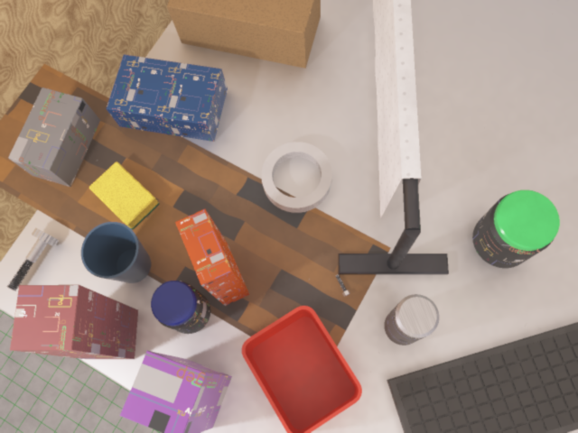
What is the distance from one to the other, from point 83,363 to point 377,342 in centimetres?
114.5

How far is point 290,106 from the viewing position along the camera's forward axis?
0.923 meters

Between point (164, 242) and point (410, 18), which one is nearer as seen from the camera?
point (410, 18)

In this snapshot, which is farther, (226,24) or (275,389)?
(226,24)

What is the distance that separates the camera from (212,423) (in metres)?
0.770

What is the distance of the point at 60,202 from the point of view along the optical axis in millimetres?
894

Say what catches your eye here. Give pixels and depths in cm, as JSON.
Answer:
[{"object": "bin", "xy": [301, 371], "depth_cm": 79.7}, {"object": "can", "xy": [412, 319], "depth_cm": 68.2}, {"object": "box", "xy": [73, 323], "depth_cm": 61.8}]

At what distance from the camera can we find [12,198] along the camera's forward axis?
1304mm

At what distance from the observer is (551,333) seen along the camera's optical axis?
78.5cm

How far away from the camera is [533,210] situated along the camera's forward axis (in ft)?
2.403

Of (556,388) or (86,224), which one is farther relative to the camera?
(86,224)

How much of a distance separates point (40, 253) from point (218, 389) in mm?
354

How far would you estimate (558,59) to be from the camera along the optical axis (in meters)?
0.923

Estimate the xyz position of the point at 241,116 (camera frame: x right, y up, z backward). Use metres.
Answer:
(-0.078, 0.163, -0.922)

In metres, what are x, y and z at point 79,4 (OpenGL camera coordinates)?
(-0.446, 0.452, -1.198)

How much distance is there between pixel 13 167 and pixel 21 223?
1.690 feet

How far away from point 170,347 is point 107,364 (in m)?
0.094

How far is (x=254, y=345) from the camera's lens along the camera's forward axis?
2.604 ft
